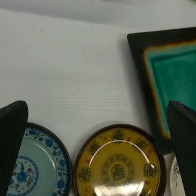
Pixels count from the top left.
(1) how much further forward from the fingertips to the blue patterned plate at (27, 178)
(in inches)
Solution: 0.6
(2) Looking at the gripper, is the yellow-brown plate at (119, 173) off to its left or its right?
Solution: right
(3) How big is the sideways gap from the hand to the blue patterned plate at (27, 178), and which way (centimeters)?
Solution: left 10.2
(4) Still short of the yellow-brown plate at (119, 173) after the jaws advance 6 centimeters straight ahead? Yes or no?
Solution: No.
